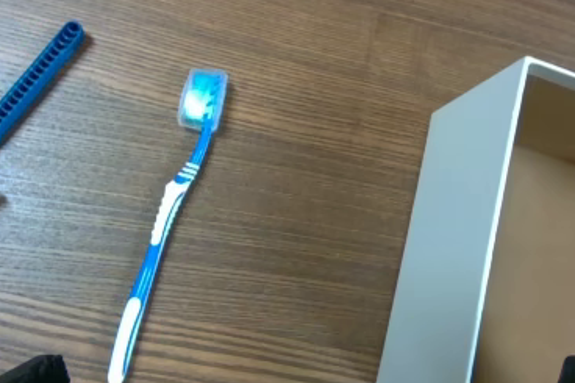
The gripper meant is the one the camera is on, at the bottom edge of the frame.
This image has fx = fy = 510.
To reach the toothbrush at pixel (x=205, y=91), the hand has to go left.
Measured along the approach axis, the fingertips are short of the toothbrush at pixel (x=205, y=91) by 220 millimetres.
